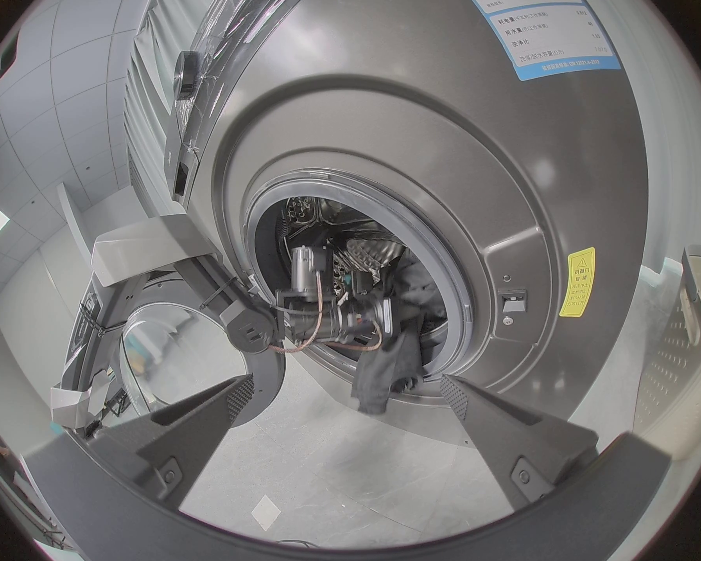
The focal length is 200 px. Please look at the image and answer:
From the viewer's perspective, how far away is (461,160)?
0.097 metres

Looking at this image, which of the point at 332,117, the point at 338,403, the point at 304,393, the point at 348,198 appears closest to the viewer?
the point at 332,117

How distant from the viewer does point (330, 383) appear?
518mm

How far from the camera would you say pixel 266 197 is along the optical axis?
0.198m

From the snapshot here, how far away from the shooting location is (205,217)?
1.004 feet

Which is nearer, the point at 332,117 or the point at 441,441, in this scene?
the point at 332,117

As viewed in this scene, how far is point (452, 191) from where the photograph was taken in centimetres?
11.3

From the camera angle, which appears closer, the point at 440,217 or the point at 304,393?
the point at 440,217

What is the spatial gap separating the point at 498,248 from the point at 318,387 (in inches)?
32.38

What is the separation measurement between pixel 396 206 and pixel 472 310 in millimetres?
105

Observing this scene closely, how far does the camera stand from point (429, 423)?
356 millimetres

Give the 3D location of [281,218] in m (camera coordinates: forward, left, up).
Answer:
(0.294, 0.106, 0.095)

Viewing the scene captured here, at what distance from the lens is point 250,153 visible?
0.172 meters

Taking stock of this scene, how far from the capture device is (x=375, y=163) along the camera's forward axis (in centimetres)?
12.8

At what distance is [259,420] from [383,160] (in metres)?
0.992

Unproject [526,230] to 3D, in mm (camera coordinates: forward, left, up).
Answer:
(99, -107, 30)

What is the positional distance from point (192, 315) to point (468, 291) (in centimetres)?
43.5

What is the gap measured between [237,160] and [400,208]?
190 mm

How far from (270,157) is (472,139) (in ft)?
0.555

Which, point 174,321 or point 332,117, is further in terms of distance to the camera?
point 174,321

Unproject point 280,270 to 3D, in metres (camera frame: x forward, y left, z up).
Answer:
(0.350, 0.125, 0.018)

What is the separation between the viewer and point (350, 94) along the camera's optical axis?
0.098 meters

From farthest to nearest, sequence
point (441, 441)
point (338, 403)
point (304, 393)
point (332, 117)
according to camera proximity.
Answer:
1. point (304, 393)
2. point (338, 403)
3. point (441, 441)
4. point (332, 117)
